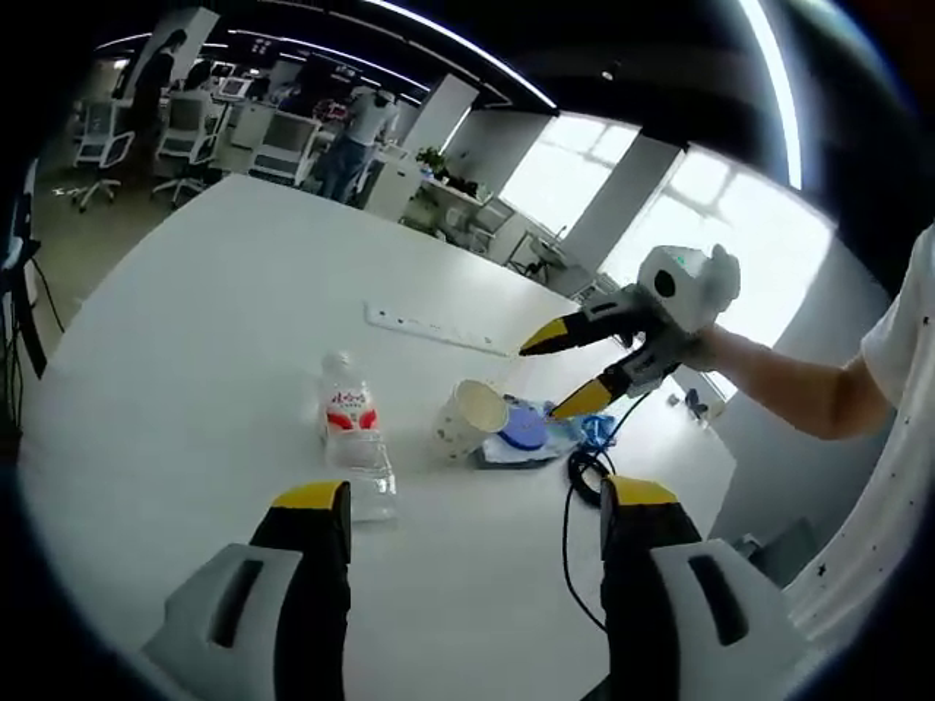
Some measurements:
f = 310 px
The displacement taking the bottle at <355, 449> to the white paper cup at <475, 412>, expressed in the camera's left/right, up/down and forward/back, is 3.8 inches right, 0.6 inches up and 3.5 inches forward.
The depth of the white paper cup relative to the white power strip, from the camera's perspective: closer.
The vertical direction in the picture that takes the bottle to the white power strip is up.
